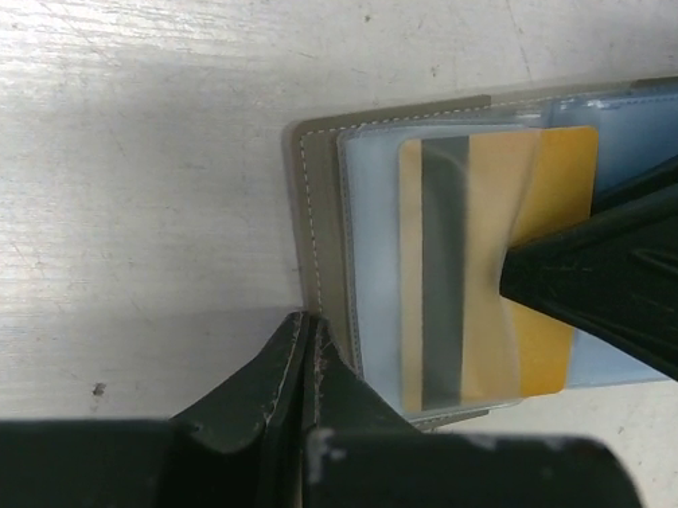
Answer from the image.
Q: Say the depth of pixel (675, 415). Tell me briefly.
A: Pixel (675, 415) lies at roughly 8.7 inches from the camera.
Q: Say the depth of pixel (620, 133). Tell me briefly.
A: Pixel (620, 133) lies at roughly 5.8 inches from the camera.
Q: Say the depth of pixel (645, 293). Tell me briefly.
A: Pixel (645, 293) lies at roughly 5.0 inches from the camera.
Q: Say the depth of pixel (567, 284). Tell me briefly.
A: Pixel (567, 284) lies at roughly 5.4 inches from the camera.
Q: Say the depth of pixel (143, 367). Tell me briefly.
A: Pixel (143, 367) lies at roughly 5.5 inches from the camera.
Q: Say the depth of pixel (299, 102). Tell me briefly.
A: Pixel (299, 102) lies at roughly 5.3 inches from the camera.
